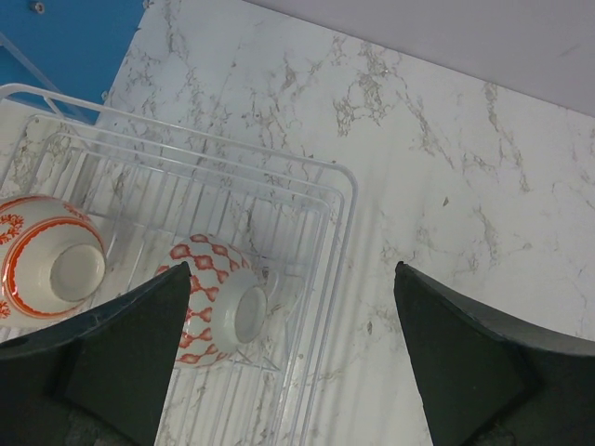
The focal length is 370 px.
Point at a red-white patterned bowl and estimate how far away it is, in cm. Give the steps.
Pixel: (226, 311)
Edge pixels: (200, 234), (226, 357)
Apparent span = sqrt((226 - 200)^2 + (357 - 234)^2) = 126 px
Real span ≈ 10.2 cm
Depth = focal length * real span / apparent span = 370 * 10.2 / 126 = 30.0 cm
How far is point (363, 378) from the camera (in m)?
0.386
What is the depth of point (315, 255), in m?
0.406
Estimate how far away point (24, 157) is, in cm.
39.5
